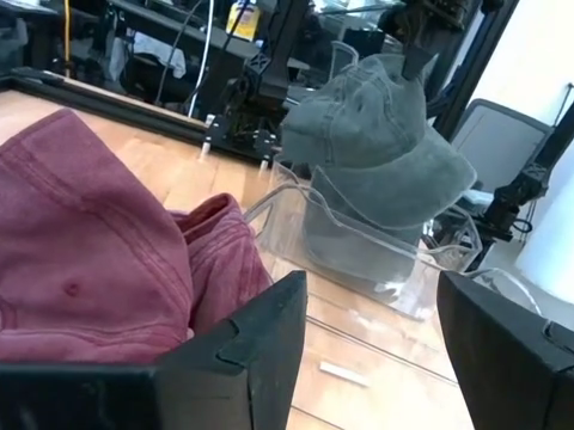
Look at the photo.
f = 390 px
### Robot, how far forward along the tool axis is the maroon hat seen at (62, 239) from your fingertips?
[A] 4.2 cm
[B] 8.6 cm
[B]

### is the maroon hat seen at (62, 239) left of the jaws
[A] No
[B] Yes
[B]

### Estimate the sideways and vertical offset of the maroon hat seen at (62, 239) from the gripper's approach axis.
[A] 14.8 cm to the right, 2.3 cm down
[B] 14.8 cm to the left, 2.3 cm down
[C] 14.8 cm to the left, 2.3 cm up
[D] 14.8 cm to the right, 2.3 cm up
[B]

